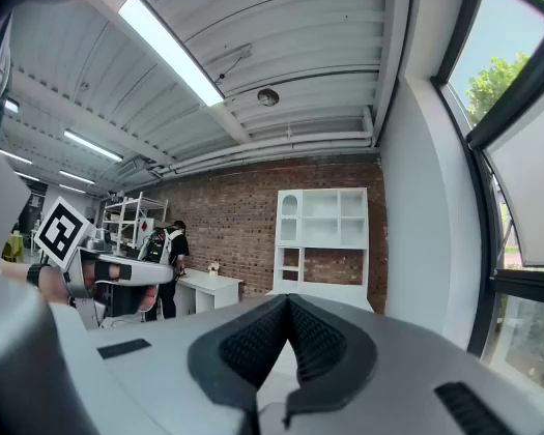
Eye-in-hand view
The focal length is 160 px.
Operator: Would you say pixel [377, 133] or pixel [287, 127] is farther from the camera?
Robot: Pixel [287, 127].
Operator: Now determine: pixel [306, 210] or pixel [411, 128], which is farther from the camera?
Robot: Pixel [306, 210].
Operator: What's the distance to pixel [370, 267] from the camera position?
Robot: Roughly 1.55 m.
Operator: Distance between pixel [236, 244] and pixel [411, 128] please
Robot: Roughly 2.43 m.
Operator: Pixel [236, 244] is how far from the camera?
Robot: Roughly 2.28 m.
